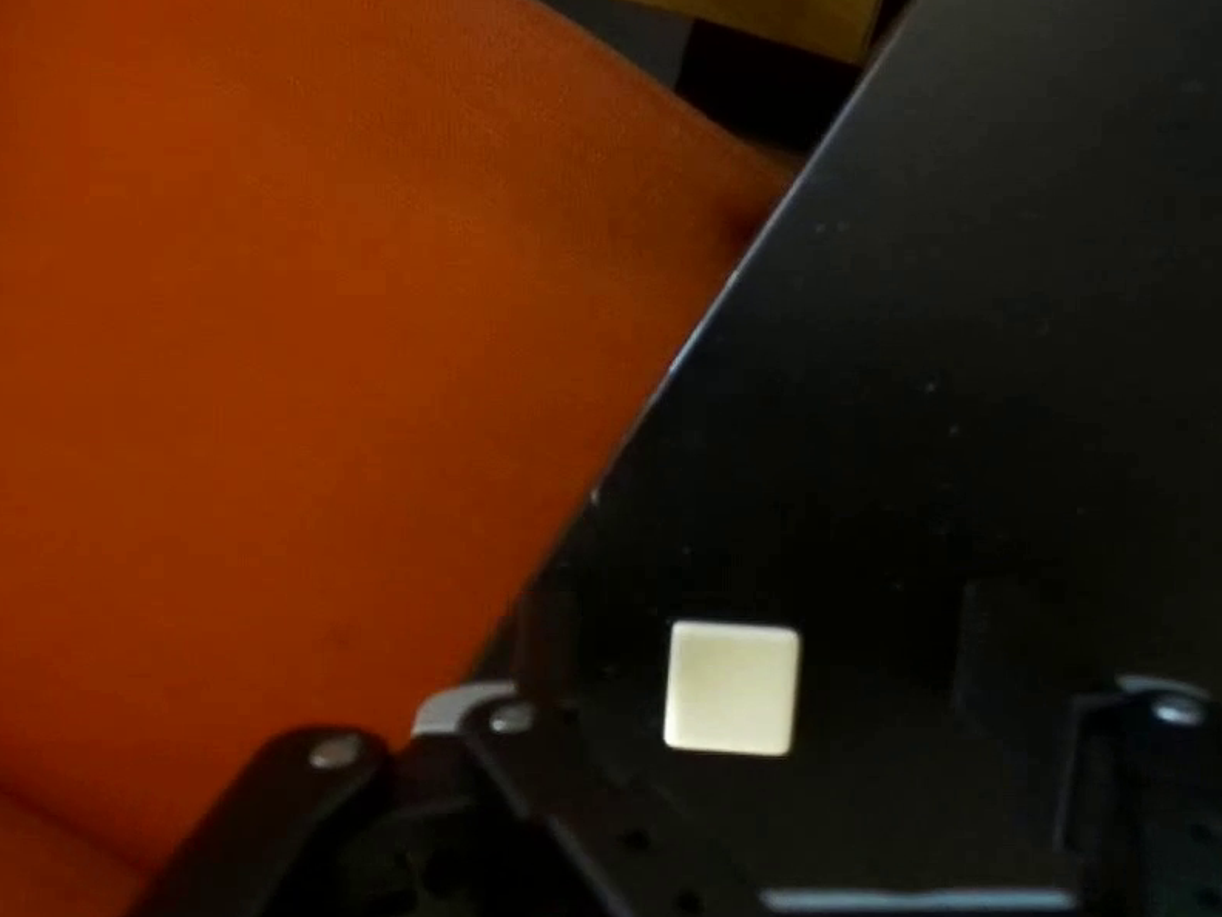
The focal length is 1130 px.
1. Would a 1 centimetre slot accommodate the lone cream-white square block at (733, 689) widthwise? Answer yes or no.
No.
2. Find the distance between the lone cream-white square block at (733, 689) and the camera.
The camera is separated from the lone cream-white square block at (733, 689) by 17.4 centimetres.
